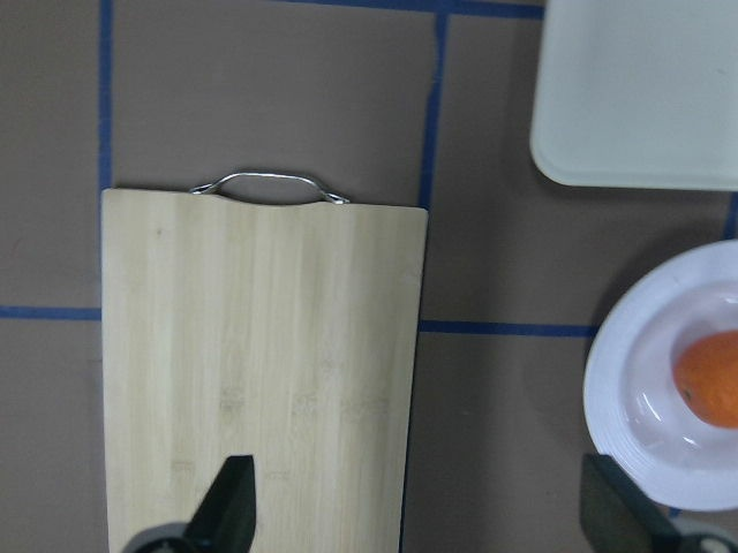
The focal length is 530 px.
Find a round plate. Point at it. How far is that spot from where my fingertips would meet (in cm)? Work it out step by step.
Where the fingertips would meet: pixel (413, 469), depth ≈ 16.0 cm
Round plate: pixel (680, 460), depth ≈ 44.8 cm
Forward = object depth − fingertip depth = 44.8 − 16.0 = 28.8 cm
Right of the fingertips ≈ 24.7 cm
Down from the fingertips ≈ 9.8 cm
Distance = √(forward² + right² + down²) = √(28.8² + 24.7² + 9.8²) = 39.2 cm
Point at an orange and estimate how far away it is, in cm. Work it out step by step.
Pixel: (706, 371)
Opposite edges: (705, 338), (705, 421)
Size in the image = 421 − 338 = 83 px
True size ≈ 6.4 cm
Depth = focal length × true size / size in the image = 530 × 6.4 / 83 = 40.9 cm
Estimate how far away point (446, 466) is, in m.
0.461
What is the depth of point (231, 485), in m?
0.128
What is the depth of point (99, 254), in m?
0.405
